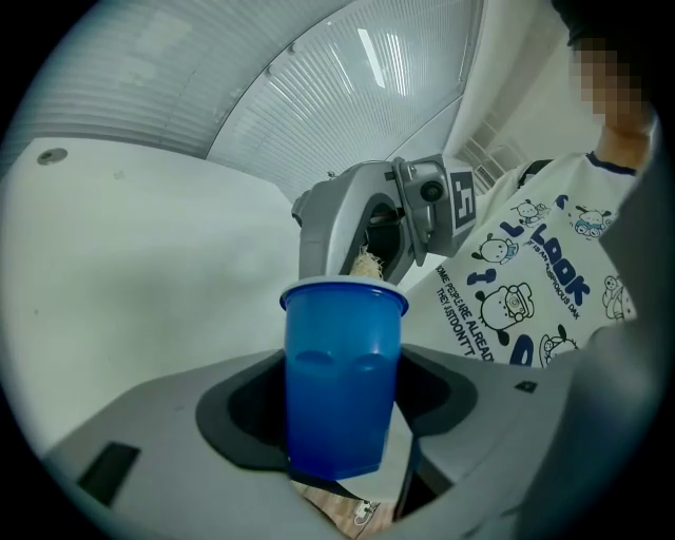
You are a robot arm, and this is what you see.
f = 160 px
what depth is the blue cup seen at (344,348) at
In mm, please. 69
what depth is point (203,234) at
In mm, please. 218
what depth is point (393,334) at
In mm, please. 82
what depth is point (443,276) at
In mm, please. 168
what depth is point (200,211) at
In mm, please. 238
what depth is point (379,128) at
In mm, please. 747
